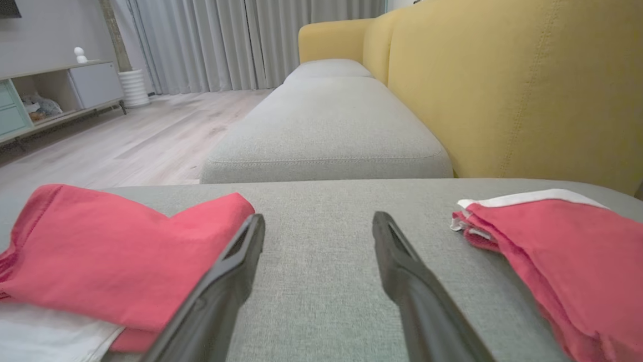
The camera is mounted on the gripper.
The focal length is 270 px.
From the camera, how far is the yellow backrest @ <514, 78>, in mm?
462
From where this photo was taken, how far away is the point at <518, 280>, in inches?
8.2
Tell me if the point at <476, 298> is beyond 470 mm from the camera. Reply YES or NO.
NO
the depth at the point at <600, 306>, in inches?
6.0
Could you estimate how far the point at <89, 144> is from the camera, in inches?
73.3
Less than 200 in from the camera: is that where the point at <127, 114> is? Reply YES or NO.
YES
